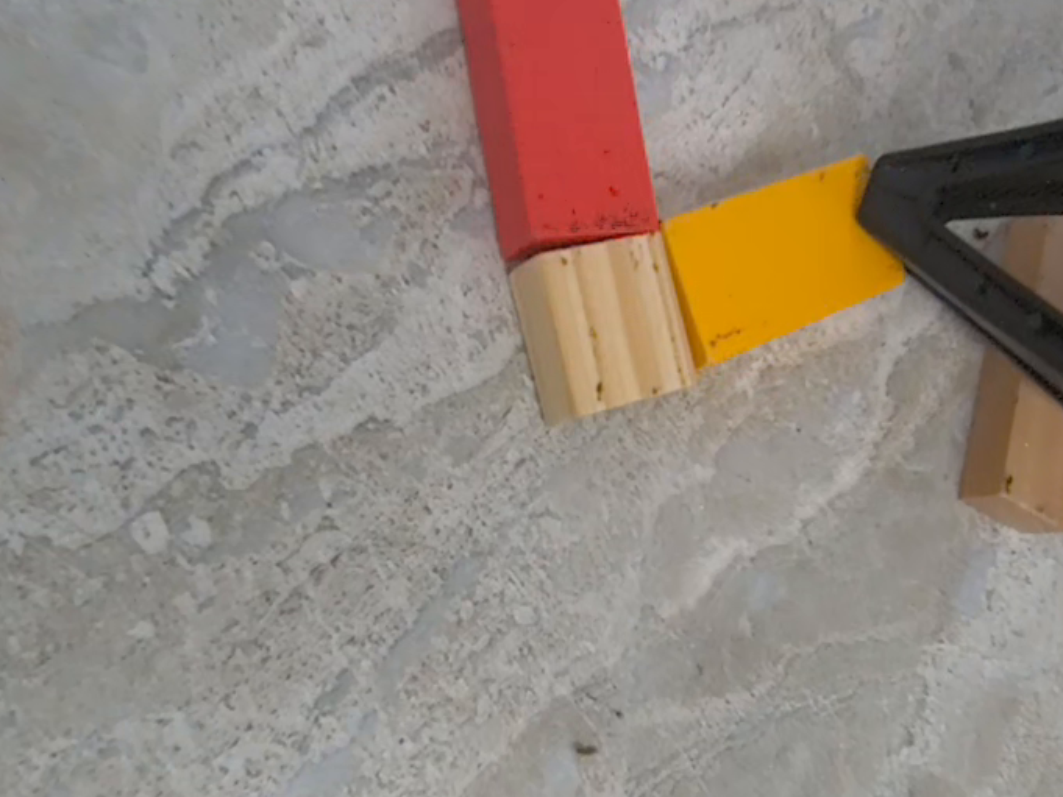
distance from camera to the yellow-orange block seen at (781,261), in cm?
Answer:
Around 22.2 centimeters.
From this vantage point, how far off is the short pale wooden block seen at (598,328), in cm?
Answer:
Looks like 20.1 centimeters.
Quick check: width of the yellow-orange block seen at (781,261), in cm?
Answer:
Around 2.9 centimeters across.
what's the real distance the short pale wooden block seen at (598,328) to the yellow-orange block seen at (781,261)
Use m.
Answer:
Roughly 0.048 meters.
